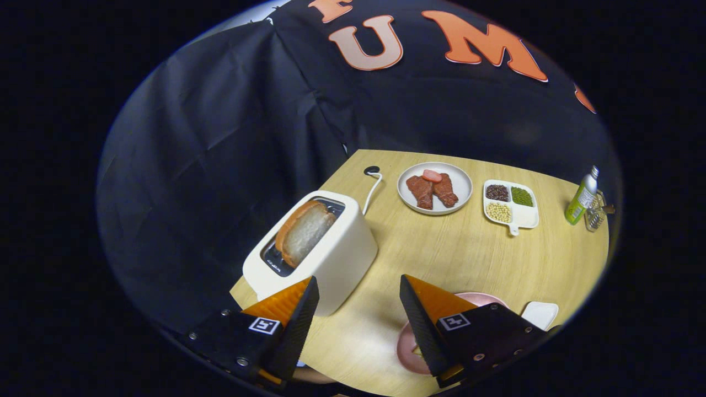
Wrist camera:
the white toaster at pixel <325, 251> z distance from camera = 219 mm
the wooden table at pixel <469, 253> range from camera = 305 mm
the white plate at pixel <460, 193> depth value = 415 mm
